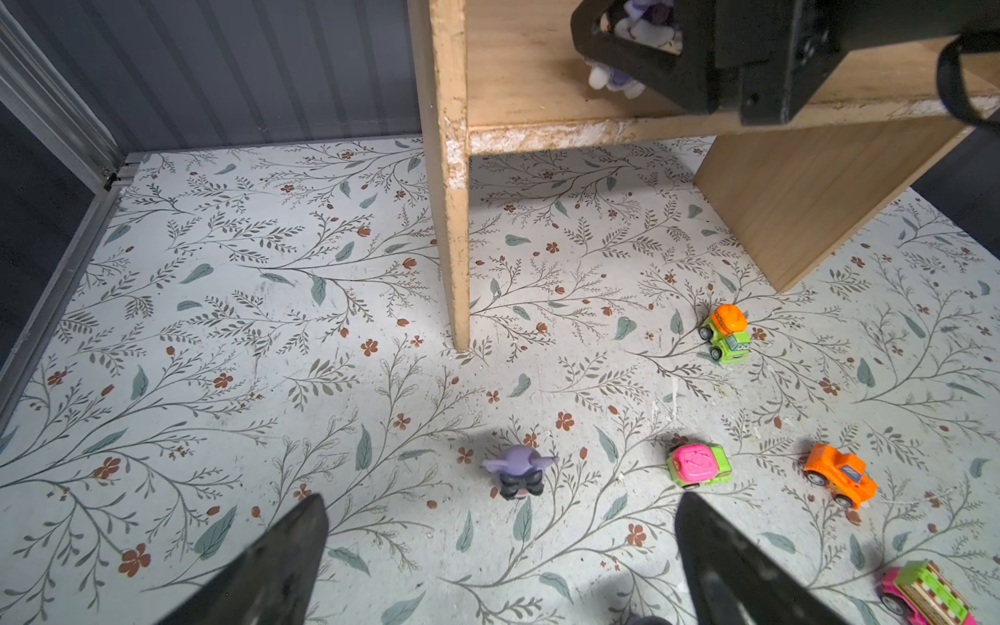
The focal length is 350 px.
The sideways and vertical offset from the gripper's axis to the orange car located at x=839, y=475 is 28.2 cm to the right and 15.5 cm down.
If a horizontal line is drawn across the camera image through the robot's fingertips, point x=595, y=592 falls below it.
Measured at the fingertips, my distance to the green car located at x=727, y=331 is 34.1 cm.
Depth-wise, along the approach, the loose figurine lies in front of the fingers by 11.0 cm.
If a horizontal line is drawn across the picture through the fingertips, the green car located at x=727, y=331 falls above it.
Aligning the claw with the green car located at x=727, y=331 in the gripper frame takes 22.8 cm to the right and 8.4 cm down.
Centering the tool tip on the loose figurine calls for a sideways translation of 1.4 cm to the right.
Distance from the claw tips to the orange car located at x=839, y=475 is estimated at 35.0 cm.
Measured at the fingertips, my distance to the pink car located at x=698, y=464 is 24.5 cm.
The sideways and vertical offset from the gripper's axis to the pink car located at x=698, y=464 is 15.7 cm to the right and 13.4 cm down.
